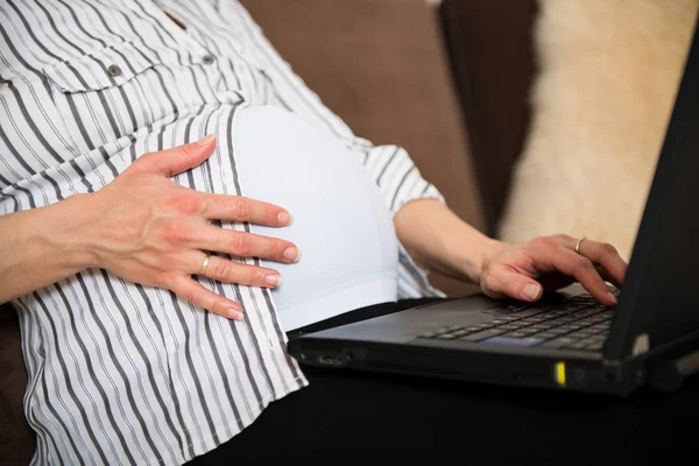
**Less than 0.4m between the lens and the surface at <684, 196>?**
no

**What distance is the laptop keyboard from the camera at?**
The laptop keyboard sits about 0.839m away.

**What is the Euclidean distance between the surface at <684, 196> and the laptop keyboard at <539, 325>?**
Estimated: 0.181m.

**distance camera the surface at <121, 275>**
That's 0.909m.

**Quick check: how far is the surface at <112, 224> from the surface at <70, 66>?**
Straight line: 0.178m.

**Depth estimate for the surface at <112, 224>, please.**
Maybe 0.895m.

